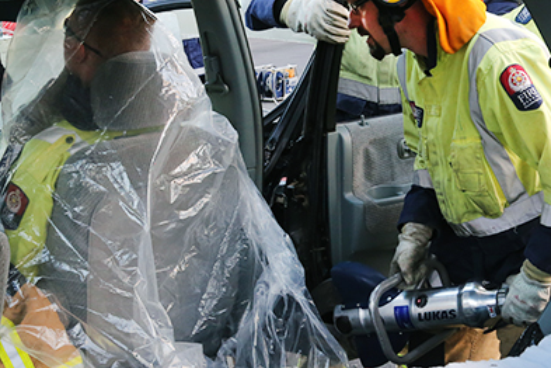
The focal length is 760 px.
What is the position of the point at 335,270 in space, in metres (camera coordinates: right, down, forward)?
(0.25, 0.35, 3.08)

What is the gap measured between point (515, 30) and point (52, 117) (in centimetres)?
159

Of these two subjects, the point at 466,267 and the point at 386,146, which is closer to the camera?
the point at 466,267

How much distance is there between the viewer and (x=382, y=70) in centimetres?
407

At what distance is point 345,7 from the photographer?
319 centimetres

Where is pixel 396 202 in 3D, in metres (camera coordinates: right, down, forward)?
(0.58, 0.09, 3.61)

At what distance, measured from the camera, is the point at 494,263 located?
2.80 metres

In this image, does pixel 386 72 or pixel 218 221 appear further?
pixel 386 72

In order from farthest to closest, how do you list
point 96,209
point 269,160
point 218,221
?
1. point 269,160
2. point 218,221
3. point 96,209

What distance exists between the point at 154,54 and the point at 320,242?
1305 mm

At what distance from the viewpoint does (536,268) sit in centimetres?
236

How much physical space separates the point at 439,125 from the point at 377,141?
0.93 m

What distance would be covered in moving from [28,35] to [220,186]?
786 millimetres

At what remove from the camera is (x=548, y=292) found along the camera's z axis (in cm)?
233

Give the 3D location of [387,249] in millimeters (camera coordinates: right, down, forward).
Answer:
(547, 317, 3638)

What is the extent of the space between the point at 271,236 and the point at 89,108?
0.79 m

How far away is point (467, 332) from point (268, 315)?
0.85 meters

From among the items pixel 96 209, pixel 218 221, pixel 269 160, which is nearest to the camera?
pixel 96 209

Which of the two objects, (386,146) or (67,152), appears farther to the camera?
(386,146)

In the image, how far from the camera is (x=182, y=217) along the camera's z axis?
252cm

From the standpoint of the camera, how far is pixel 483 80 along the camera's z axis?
2.50m

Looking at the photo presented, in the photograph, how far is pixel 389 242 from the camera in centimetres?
362

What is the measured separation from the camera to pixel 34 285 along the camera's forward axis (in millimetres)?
2244
